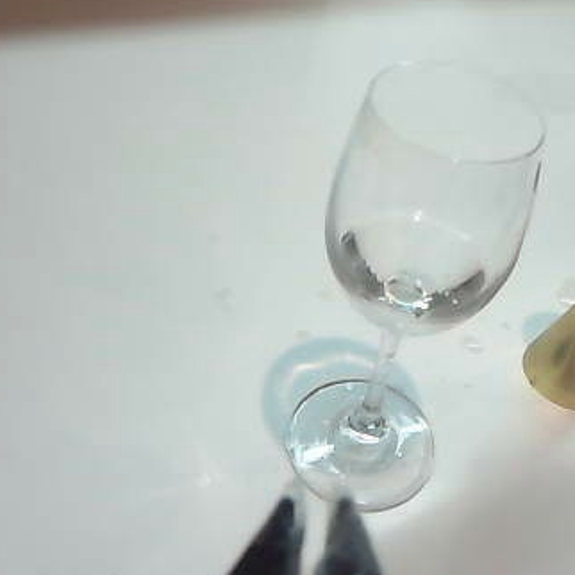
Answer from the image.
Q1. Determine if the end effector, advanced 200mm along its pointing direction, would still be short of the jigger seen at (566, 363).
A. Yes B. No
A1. A

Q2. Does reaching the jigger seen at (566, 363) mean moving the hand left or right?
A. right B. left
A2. A

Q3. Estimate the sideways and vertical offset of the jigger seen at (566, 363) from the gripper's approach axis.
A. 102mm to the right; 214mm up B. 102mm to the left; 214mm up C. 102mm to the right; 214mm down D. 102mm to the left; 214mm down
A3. C

